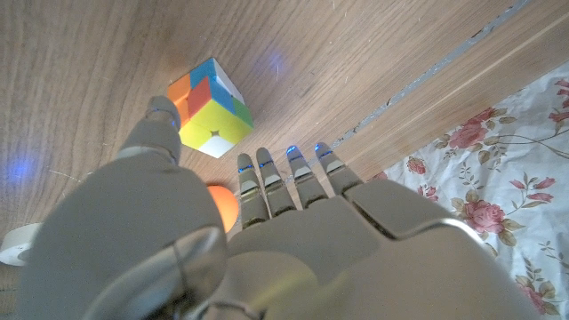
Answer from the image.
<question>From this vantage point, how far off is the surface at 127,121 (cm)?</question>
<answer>Roughly 18.9 cm</answer>
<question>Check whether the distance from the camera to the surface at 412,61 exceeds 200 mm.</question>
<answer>Yep</answer>
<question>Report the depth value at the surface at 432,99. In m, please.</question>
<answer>Roughly 0.319 m</answer>
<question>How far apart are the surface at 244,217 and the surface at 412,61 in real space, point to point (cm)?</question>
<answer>Roughly 26.3 cm</answer>
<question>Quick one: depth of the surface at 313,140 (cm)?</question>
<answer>Roughly 31.2 cm</answer>
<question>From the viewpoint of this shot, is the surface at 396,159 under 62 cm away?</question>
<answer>Yep</answer>
